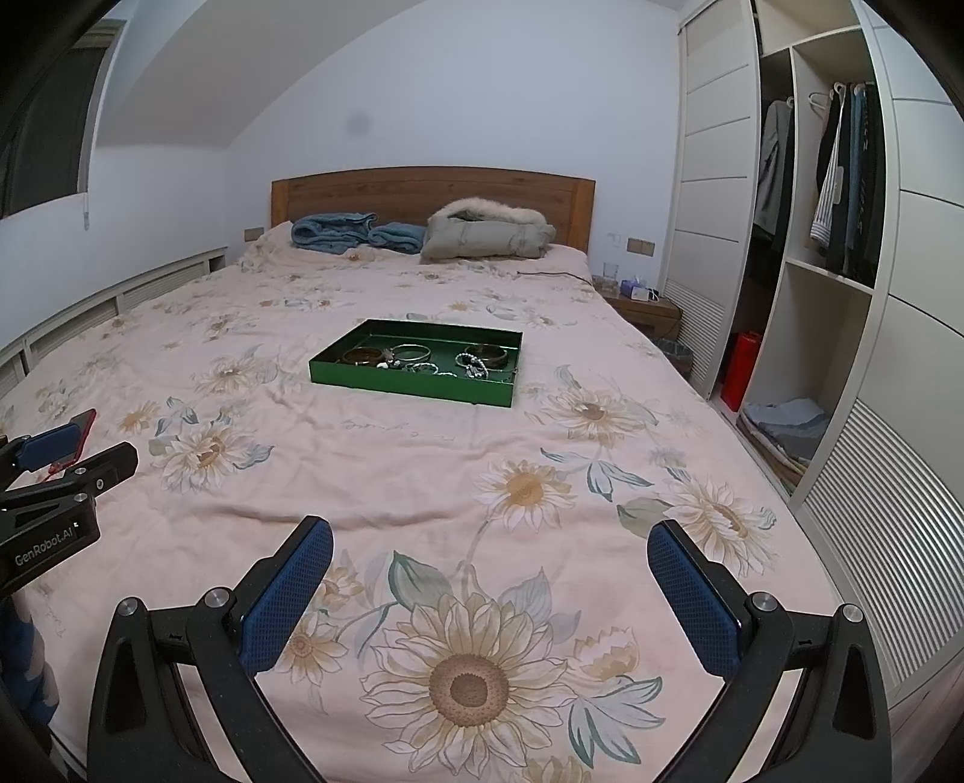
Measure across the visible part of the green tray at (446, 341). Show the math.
Actual span ≈ 31.3 cm
Edge pixels: (327, 347), (517, 370)
Span in pixels = sqrt((517 - 327)^2 + (370 - 347)^2) = 191 px
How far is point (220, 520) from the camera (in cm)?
26.8
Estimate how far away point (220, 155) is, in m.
1.471
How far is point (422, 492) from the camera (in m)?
0.337
